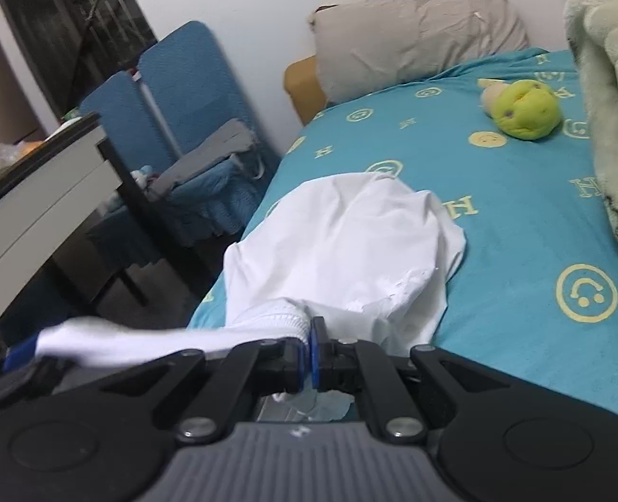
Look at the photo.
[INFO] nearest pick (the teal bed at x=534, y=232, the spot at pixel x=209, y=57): The teal bed at x=534, y=232.
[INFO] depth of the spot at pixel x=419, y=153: 60.2 centimetres.
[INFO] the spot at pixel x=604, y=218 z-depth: 31.8 centimetres.
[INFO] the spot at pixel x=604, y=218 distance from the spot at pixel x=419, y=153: 35.5 centimetres.
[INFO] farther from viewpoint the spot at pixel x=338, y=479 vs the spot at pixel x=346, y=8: The spot at pixel x=346, y=8.
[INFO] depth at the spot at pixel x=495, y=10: 76.2 centimetres.
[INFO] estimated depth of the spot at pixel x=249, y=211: 110.3 centimetres.
